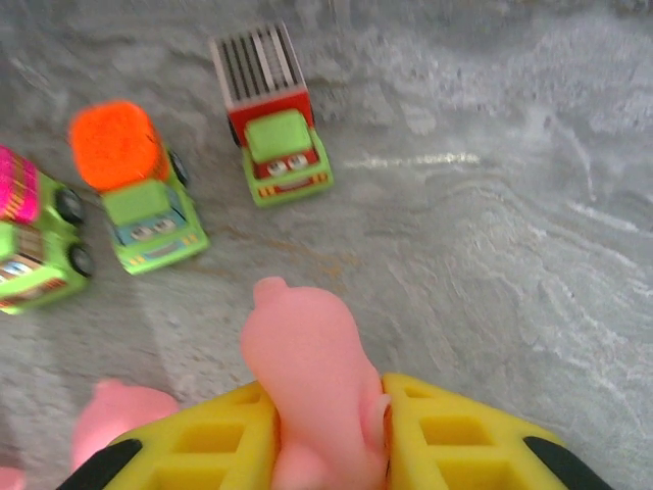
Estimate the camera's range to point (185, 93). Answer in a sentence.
In camera coordinates, point (185, 93) has a depth of 6.6in.

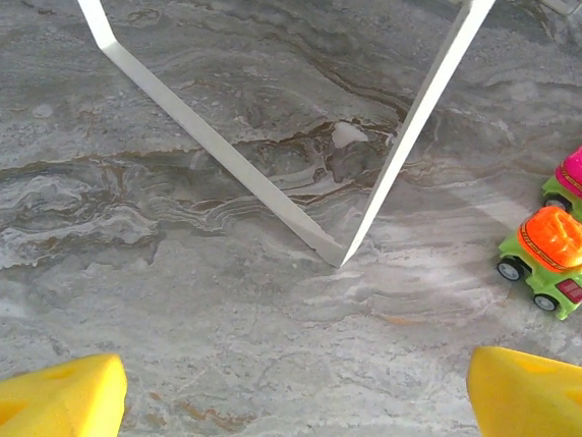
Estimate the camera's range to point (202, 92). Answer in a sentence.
In camera coordinates, point (202, 92) has a depth of 9.7in.

